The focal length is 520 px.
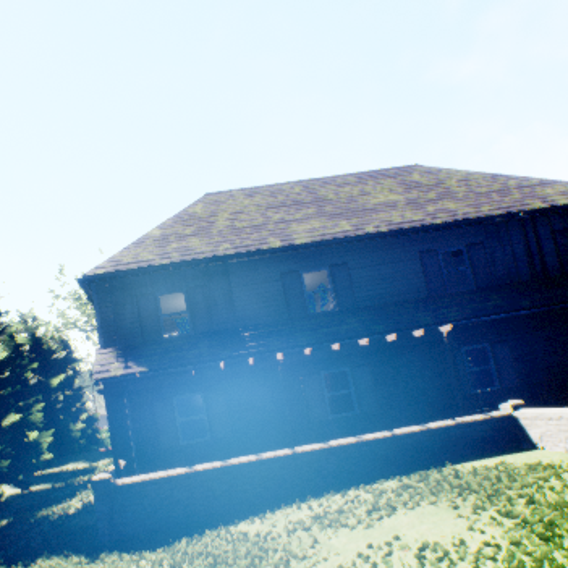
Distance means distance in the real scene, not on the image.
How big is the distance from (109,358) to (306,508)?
324 inches

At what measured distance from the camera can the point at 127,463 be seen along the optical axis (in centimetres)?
1551

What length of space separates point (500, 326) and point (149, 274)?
12.3 metres

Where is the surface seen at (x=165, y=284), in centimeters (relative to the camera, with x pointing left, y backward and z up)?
(406, -1717, -4)

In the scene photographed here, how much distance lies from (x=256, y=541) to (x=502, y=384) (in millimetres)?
12693

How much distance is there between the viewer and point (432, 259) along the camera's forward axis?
769 inches

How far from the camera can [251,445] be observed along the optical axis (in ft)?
54.4

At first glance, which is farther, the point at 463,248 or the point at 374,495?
the point at 463,248

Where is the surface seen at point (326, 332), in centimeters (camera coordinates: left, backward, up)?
(-123, -1709, -164)

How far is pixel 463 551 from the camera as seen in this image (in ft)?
22.9

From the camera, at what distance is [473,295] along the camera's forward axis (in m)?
19.2

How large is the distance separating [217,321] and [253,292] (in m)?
1.59

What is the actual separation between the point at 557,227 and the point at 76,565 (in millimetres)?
19416

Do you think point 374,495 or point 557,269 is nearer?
point 374,495

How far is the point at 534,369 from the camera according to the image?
63.8ft

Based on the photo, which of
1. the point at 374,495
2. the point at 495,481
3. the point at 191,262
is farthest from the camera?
the point at 191,262

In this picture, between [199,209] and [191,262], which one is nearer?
[191,262]

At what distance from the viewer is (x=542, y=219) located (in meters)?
20.9

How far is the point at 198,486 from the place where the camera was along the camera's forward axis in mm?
11204

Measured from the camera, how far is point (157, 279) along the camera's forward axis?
1715 cm

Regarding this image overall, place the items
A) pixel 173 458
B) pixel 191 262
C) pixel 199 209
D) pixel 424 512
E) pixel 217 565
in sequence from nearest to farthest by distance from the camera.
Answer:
pixel 217 565
pixel 424 512
pixel 173 458
pixel 191 262
pixel 199 209

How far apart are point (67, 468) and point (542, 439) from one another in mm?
24404

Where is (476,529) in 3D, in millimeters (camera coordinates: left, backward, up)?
(-2671, -7666, -3535)
